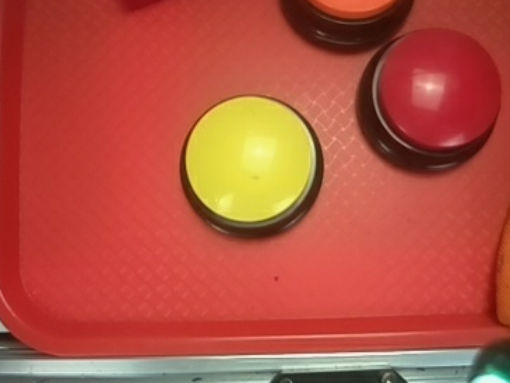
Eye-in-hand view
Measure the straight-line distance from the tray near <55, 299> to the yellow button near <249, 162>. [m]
Approx. 0.151 m
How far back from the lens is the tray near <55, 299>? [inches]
Approx. 11.1 in
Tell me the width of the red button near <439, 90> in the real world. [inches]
Approx. 2.8 in
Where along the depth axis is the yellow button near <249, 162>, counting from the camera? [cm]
Approx. 25.1 cm
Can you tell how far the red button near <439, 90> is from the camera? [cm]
Approx. 25.4 cm
